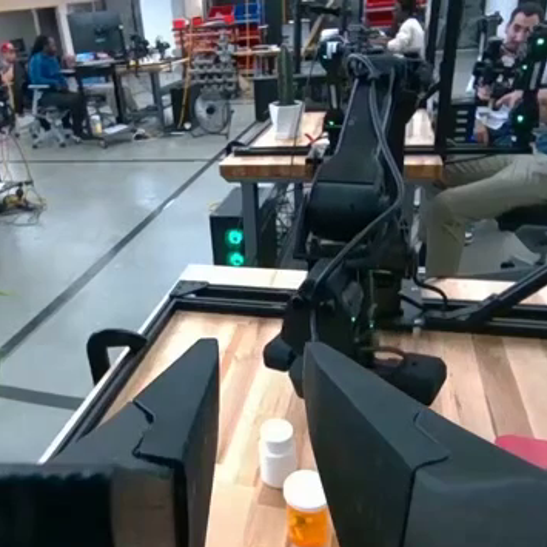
<question>If the gripper visits the white cap located at (x=302, y=484) and then comes home, is the homeward part of the trip rightward as seen from the wrist camera?</question>
<answer>no</answer>
<question>If the gripper and the white cap located at (x=302, y=484) were listed in the camera's left-to-right order, would the white cap located at (x=302, y=484) come last?</question>
<answer>yes</answer>
